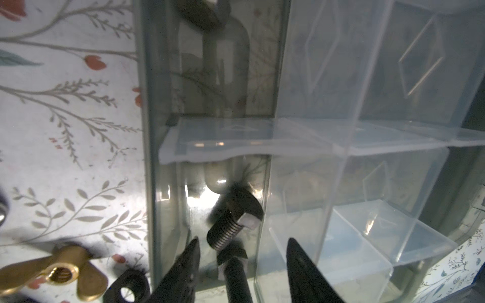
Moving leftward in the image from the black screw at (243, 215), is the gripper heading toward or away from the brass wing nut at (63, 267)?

toward

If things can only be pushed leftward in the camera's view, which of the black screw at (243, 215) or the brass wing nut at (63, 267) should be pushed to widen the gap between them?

the brass wing nut

